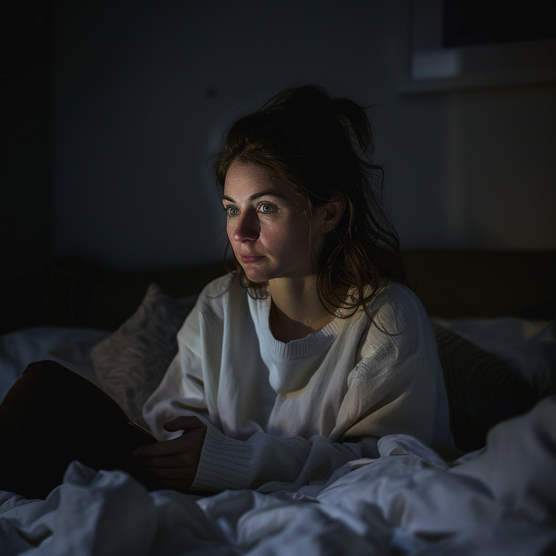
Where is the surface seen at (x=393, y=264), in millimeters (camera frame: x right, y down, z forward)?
(263, -31, 1061)

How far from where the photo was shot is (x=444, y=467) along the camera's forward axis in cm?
69

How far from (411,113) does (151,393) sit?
50.8 inches

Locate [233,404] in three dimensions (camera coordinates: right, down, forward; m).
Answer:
(-0.10, 0.27, 1.00)

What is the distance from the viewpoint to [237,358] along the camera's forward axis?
1.06 meters

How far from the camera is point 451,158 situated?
166 cm

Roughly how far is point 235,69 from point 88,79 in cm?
69

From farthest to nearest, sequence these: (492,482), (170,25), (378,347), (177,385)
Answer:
(170,25) > (177,385) > (378,347) > (492,482)

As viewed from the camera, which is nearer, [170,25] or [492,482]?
[492,482]

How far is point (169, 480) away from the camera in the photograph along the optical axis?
31.0 inches

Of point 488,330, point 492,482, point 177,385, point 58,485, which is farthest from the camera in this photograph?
point 488,330

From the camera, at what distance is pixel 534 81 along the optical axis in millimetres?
1511

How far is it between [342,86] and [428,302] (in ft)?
2.81

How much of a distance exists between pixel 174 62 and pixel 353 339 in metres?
1.52

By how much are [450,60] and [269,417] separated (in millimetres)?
1331

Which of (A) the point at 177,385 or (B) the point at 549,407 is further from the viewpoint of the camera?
(A) the point at 177,385

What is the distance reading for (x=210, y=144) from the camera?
6.20ft

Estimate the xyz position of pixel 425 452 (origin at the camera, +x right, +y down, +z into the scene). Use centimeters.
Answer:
(23, 27, 73)

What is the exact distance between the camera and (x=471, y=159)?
1638 mm

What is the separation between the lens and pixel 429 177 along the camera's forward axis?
1.68 meters

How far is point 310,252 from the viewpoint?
0.99 metres

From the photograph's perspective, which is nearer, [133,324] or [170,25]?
[133,324]

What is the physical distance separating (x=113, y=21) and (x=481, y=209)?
1.69m
